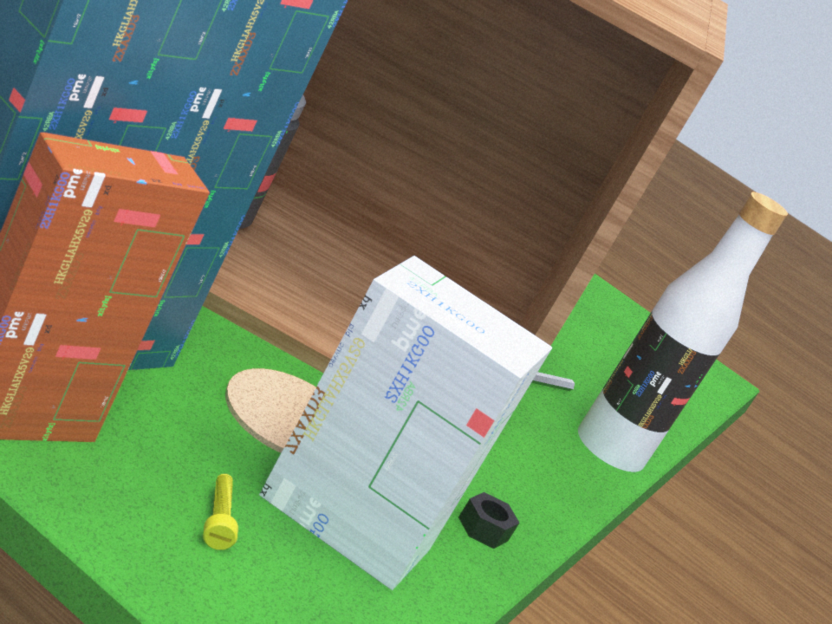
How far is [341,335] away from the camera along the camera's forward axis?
3.544ft

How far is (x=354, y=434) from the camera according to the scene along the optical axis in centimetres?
85.2

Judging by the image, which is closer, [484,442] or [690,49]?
[484,442]

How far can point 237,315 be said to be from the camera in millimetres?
1047

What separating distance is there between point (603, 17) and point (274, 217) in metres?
0.378

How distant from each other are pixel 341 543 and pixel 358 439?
0.224 ft

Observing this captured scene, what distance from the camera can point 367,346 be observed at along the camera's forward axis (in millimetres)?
834

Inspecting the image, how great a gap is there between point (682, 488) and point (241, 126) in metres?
2.411

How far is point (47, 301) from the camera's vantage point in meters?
0.775

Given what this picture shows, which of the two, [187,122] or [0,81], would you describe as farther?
[187,122]

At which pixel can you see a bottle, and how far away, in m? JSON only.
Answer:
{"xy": [678, 343], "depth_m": 1.089}

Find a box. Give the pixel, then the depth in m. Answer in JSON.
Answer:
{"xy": [84, 278], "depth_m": 0.778}

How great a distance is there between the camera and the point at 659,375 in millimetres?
1101

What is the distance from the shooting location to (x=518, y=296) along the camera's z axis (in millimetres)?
1221

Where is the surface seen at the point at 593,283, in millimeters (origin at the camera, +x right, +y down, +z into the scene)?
(173, -27, 1441)

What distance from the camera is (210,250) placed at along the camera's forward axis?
0.913 metres

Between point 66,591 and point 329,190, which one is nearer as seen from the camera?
point 66,591

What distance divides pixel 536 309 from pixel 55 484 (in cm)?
44.0

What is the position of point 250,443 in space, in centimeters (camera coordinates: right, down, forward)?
(-10.5, 8.3, 93.1)
